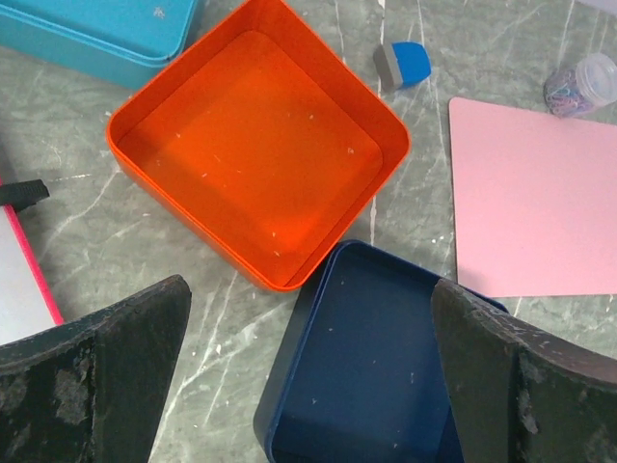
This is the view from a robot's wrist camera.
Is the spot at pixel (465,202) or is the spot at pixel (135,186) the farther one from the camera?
spot at pixel (465,202)
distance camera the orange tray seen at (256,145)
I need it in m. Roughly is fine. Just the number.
0.38
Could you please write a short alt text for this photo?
Colourful open trays and a few small items sit on a grey marbled surface, seen between two dark gripper fingers.
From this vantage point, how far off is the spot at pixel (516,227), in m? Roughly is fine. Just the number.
0.45
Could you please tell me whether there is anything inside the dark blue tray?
No, the visible part of the dark blue tray looks empty.
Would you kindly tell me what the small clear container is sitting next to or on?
The small clear container is at the upper edge of the flat pink sheet.
